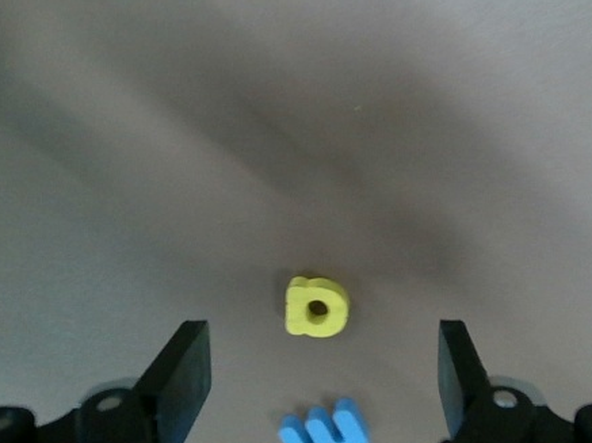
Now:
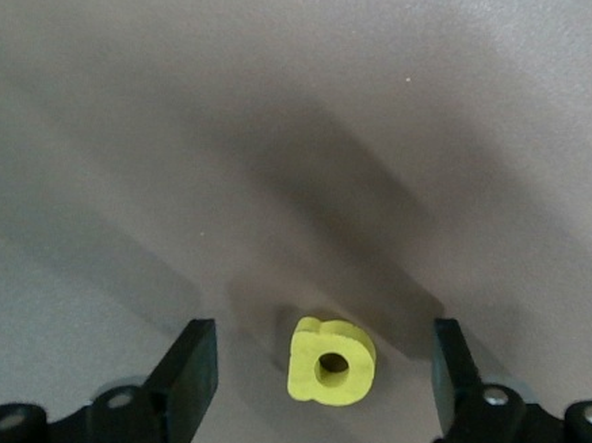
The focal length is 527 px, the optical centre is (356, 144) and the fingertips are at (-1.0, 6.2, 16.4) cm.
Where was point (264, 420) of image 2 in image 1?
[270, 350]
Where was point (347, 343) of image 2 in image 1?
[327, 293]
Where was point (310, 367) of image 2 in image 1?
[301, 311]
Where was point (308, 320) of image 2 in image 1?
[297, 278]
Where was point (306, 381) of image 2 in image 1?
[299, 321]
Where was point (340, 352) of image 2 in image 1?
[322, 300]
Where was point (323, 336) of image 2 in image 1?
[309, 289]
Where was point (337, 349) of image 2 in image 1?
[320, 298]
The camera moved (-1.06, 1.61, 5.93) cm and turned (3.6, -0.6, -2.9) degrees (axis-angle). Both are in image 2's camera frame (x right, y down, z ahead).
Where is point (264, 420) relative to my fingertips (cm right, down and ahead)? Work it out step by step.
Match in image 1: (270, 350)
Lens distortion: small
Without the rotation = (270, 350) rotated by (-3.6, 0.6, 2.9) degrees = (262, 384)
Parallax in y = 384 − 420 = -36 px
Pixels from centre = 384 − 144 = 240 px
Depth = (focal length × move down − pixels from centre × move ahead) / parallax = (527 × 1.61 − 240 × 5.93) / (-36) = (848.47 − 1423.2) / (-36) = -574.73 / (-36) = 16.0 cm
Right of the camera = (x − centre x) × depth / focal length = (264 − 356) × 16.0 / 527 = -2.8 cm
Down from the camera = (y − centre y) × depth / focal length = (420 − 144) × 16.0 / 527 = 8.4 cm
From the fingertips = (right, down, depth) − fingertips = (-2.8, 8.4, 16.0) − (-1.0, 6.2, 16.4) = (-1.8, 2.2, -0.4) cm
Between the fingers? no
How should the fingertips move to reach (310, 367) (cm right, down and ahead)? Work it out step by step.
Match in image 1: (301, 311)
Lens distortion: small
Without the rotation = (301, 311) rotated by (-3.6, 0.6, 2.9) degrees = (296, 345)
Parallax in y = 345 − 367 = -22 px
Pixels from centre = 345 − 144 = 201 px
Depth = (focal length × move down − pixels from centre × move ahead) / parallax = (527 × 1.61 − 201 × 5.93) / (-22) = (848.47 − 1191.93) / (-22) = -343.46 / (-22) = 15.6 cm
Right of the camera = (x − centre x) × depth / focal length = (310 − 356) × 15.6 / 527 = -1.4 cm
Down from the camera = (y − centre y) × depth / focal length = (367 − 144) × 15.6 / 527 = 6.6 cm
From the fingertips = (right, down, depth) − fingertips = (-1.4, 6.6, 15.6) − (-1.0, 6.2, 16.4) = (-0.4, 0.4, -0.8) cm
Between the fingers? yes
